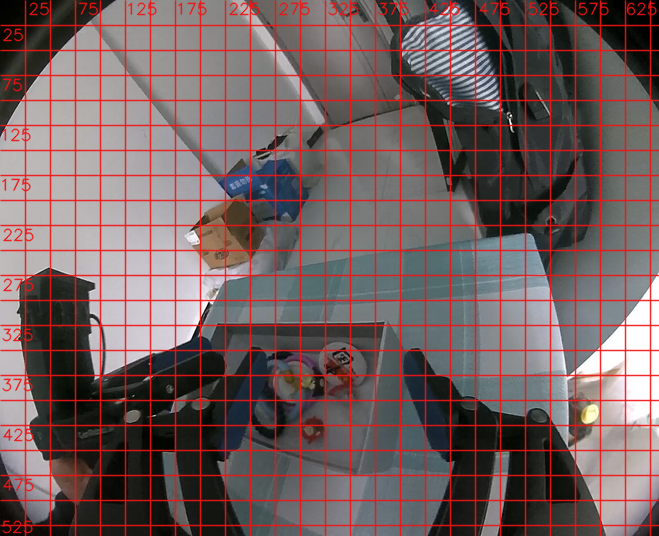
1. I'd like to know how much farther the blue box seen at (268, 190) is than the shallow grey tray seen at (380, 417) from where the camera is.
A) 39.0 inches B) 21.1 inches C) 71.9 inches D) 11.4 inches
A
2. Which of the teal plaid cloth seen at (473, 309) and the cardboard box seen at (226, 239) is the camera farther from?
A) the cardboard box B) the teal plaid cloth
A
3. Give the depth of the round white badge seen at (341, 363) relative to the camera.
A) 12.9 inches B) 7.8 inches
B
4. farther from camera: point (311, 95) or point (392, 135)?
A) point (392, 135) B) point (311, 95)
B
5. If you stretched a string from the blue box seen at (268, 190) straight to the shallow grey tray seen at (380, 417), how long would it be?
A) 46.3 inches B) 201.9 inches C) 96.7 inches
A
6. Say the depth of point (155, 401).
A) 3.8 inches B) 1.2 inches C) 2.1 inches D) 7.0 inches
A
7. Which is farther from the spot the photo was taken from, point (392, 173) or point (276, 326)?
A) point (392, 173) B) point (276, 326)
A
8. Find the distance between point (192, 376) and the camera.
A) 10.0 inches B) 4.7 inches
B
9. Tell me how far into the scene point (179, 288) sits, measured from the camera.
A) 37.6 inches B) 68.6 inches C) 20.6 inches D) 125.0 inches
A
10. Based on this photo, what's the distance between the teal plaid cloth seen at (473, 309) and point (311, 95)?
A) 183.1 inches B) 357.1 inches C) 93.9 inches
C
